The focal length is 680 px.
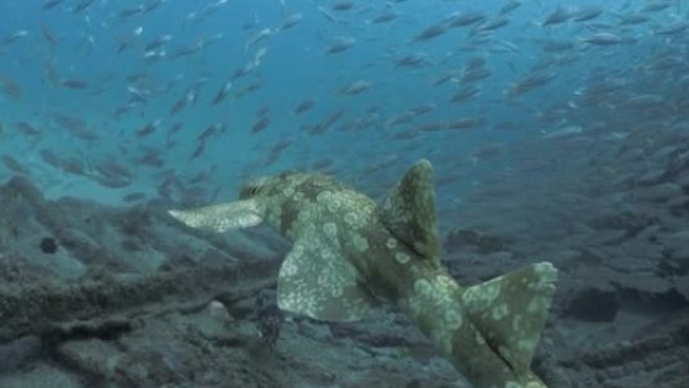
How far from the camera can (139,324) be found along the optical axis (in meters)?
5.31

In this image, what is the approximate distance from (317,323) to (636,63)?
1649cm

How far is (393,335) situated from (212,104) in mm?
10353

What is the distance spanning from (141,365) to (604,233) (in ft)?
23.5

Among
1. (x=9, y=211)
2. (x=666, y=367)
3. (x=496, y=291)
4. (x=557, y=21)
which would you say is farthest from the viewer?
(x=557, y=21)

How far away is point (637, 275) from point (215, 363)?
6.30m

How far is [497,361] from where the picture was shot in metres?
3.50

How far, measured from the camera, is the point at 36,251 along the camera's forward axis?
7643mm

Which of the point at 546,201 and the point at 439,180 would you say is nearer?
the point at 546,201

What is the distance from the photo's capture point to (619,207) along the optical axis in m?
10.5

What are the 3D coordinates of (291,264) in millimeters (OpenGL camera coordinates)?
(-329, -437, -4224)

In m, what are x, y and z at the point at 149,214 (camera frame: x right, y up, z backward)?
(-2.97, -0.32, -10.34)

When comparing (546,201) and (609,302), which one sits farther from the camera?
(546,201)

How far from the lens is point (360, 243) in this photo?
4102 millimetres

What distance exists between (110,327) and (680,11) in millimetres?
28867

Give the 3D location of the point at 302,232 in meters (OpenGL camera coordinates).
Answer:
(-0.28, -0.25, -4.48)

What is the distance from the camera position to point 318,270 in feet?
13.7

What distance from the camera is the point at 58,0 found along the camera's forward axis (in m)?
18.5

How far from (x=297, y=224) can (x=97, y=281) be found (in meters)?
1.87

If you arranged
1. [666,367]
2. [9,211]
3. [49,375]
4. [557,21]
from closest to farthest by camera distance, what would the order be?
[49,375]
[666,367]
[9,211]
[557,21]

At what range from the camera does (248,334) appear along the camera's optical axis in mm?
5891

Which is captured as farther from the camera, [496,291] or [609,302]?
[609,302]

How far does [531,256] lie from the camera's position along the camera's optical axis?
10.3 m
